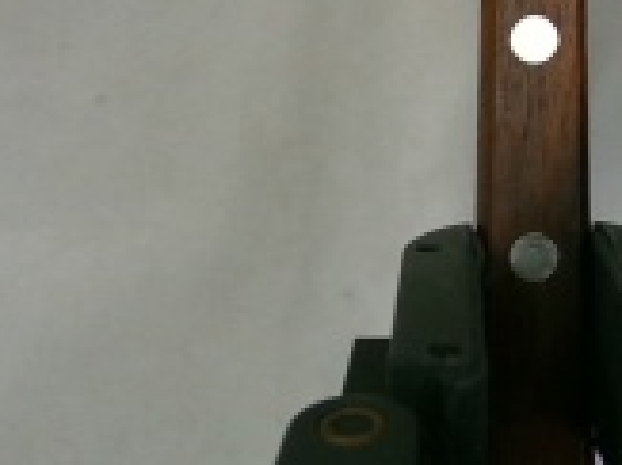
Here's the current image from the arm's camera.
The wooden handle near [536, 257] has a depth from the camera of 3.3 inches.
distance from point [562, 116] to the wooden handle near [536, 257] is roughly 0.6 inches
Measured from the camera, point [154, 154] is 6.1 inches away.
